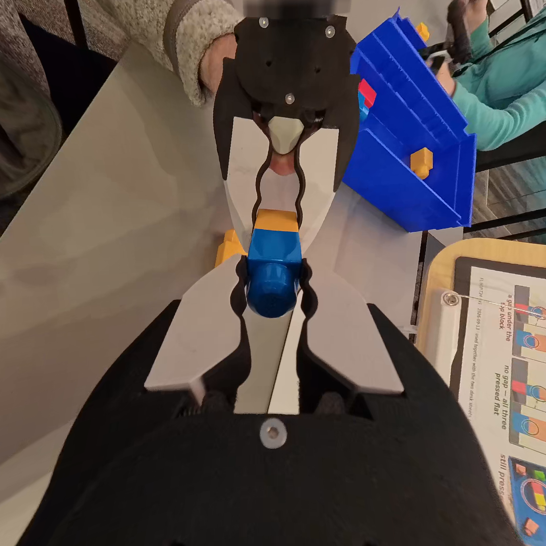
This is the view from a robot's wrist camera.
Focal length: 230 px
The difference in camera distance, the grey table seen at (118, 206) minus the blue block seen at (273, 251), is 10.2 cm.
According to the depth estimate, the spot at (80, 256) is 21.7 cm from the camera.
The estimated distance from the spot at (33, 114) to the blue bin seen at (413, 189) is 46.7 cm.
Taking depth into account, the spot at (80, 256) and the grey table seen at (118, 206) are 6.1 cm apart.
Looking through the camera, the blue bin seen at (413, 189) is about 35.6 cm away.
